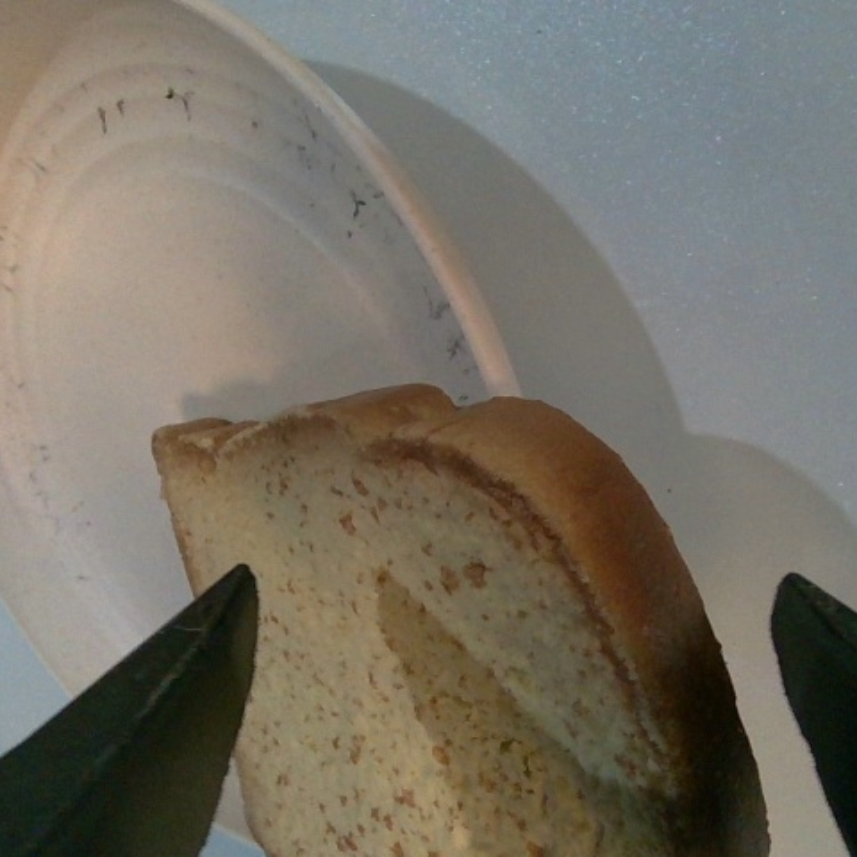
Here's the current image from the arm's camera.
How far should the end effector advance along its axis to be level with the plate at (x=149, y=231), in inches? 4.1 in.
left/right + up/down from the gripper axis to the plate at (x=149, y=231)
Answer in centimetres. Left by 8.6 cm / up by 2.5 cm.
